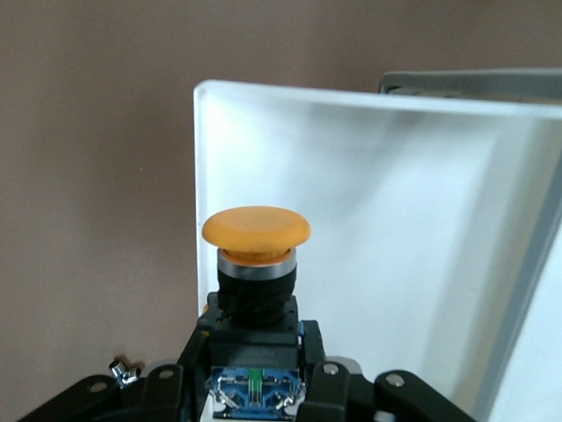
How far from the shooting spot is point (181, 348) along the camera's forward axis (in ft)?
1.818

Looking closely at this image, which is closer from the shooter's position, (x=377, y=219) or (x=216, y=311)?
(x=216, y=311)

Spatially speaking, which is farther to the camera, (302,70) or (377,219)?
(302,70)

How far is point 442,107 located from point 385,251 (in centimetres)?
10.4

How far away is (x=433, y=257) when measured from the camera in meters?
0.241

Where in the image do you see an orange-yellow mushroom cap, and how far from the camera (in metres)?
[256,228], 0.131 metres

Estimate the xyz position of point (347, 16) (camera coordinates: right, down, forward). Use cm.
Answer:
(7.1, -20.6, 38.0)

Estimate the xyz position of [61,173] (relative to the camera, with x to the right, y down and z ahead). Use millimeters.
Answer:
(-266, -45, 438)

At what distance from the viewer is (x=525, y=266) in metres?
0.202

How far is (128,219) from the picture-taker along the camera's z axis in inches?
18.34

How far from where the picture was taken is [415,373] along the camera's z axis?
0.906ft

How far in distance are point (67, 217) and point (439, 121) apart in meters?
0.448

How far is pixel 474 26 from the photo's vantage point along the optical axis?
1.273 feet

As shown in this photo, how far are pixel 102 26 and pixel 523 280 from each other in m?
0.434

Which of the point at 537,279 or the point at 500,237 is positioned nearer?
the point at 537,279

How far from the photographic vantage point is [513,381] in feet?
0.736

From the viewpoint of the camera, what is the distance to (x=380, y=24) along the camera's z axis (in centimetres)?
38.5

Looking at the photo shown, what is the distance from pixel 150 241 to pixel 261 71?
0.259m
